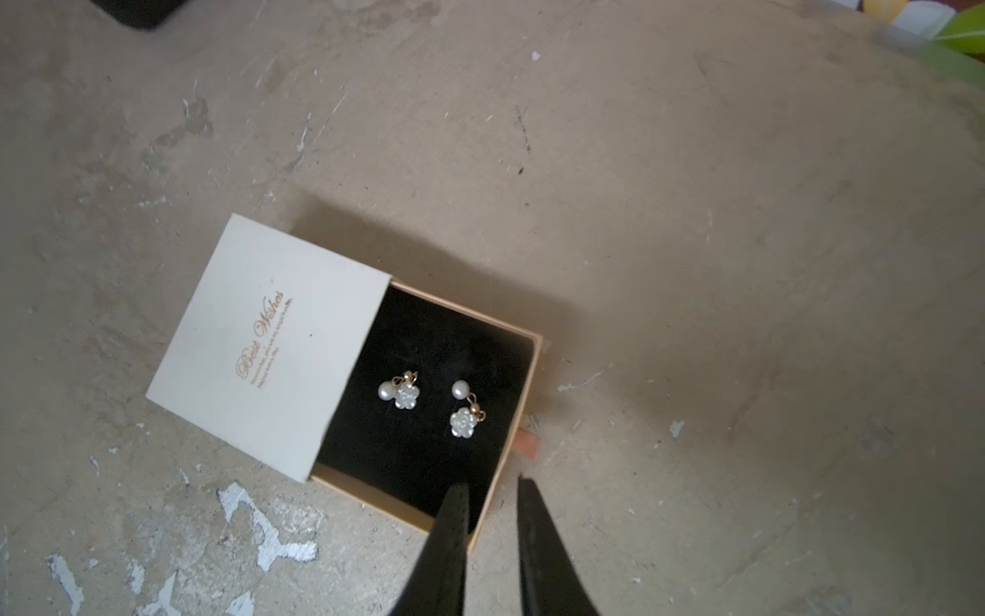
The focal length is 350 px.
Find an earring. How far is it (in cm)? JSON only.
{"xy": [398, 388], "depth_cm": 16.1}
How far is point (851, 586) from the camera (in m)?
0.15
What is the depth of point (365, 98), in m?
0.22
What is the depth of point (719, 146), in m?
0.19
